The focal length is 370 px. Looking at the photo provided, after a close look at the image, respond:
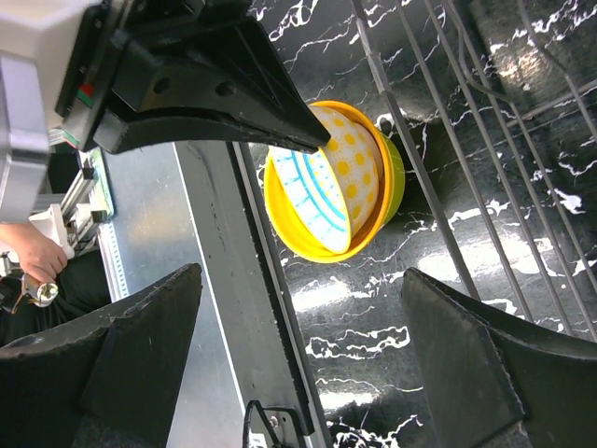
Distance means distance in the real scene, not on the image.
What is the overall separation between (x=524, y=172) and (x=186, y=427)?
680mm

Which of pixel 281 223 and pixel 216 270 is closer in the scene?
pixel 281 223

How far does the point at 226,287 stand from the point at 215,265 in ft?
0.12

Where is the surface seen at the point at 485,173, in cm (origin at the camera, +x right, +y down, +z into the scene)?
(13.6, -4.1, 27.0)

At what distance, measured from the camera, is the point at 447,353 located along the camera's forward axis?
0.10 m

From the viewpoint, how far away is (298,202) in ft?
1.02

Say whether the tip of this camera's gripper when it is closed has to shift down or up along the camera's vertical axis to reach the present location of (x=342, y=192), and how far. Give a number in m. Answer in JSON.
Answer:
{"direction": "up", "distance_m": 0.041}

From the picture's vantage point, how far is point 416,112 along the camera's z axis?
0.30 m

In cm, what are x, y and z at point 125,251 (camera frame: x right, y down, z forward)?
(-37.1, 4.9, 76.3)

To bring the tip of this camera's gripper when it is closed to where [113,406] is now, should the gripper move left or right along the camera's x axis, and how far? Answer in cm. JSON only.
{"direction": "left", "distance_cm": 4.1}

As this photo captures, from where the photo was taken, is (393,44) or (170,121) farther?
(393,44)

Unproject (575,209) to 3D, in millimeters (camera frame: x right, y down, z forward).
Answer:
(178, -12, 235)

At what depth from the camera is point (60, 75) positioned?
12.8cm

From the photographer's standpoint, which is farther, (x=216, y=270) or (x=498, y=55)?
(x=216, y=270)

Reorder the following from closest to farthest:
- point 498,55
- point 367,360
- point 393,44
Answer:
point 498,55
point 393,44
point 367,360

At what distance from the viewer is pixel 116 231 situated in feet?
2.59

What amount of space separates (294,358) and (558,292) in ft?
0.98

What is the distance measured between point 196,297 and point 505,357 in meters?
0.11

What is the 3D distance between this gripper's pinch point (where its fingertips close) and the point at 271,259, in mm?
306

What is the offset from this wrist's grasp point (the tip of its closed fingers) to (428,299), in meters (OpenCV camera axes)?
(0.042, 0.003, -0.033)

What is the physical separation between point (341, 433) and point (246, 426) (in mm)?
146

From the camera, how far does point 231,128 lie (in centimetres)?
18.6

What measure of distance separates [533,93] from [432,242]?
128mm

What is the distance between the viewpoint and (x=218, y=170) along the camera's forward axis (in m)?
0.50

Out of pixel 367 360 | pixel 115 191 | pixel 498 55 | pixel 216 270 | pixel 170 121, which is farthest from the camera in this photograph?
pixel 115 191

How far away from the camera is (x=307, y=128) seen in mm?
204

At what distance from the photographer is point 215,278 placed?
53.2cm
